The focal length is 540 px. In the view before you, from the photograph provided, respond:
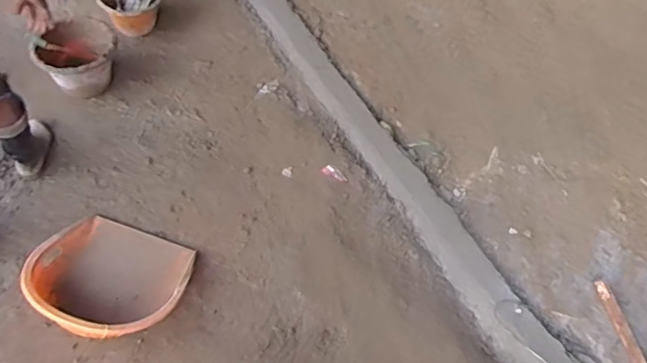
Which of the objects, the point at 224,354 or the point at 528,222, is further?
the point at 528,222

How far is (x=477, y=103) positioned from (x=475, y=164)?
0.327 metres

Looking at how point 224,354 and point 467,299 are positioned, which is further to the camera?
point 467,299

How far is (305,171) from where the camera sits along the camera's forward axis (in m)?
1.984

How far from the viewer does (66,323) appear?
1.531 metres

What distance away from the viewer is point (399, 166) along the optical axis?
81.29 inches

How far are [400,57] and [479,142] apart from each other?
56.1cm

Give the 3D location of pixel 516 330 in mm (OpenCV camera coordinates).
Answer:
(570, 441, 1600)

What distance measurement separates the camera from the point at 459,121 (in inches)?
85.41

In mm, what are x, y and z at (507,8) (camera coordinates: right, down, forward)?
(913, -860, 2690)

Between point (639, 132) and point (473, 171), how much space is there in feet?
2.552

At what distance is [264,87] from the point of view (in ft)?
7.394

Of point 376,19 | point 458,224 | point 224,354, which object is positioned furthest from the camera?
point 376,19

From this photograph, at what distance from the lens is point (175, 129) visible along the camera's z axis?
2073 millimetres

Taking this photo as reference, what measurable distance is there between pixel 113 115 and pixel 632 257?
1.951 meters

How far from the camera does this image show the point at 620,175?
2.073 meters

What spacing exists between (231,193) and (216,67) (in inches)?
25.31

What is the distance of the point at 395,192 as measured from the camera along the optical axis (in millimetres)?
2015

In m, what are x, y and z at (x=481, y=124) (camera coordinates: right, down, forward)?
(0.632, -0.229, 2.168)

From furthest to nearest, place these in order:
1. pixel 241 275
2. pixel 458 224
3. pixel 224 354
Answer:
pixel 458 224 → pixel 241 275 → pixel 224 354

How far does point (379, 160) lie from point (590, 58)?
47.24 inches

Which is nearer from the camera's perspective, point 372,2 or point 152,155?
point 152,155

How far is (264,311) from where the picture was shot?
5.492 feet
